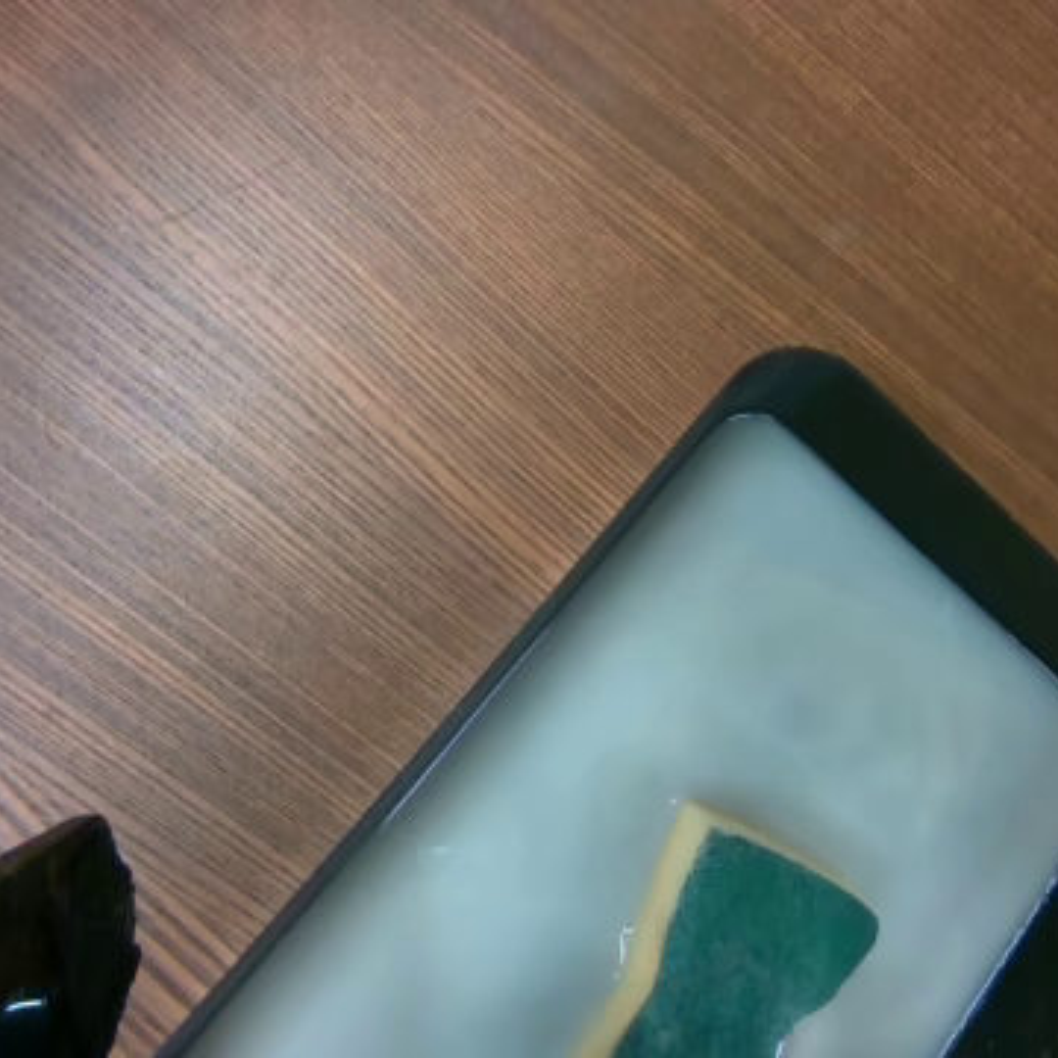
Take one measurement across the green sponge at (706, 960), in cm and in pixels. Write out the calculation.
True span ≈ 5.0 cm
Endpoints: (636, 930), (816, 1008)
Span in pixels = √((816 − 636)² + (1008 − 930)²) = 196 px
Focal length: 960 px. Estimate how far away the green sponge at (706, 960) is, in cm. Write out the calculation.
Depth = focal length × true span ÷ span in pixels = 960 × 5.0 ÷ 196 = 24.5 cm
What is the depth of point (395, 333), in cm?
27.6
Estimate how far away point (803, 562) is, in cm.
28.7
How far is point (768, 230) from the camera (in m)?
0.305
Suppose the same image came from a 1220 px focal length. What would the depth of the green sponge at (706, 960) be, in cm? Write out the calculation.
Depth = focal length × true span ÷ span in pixels = 1220 × 5.0 ÷ 196 = 31.1 cm
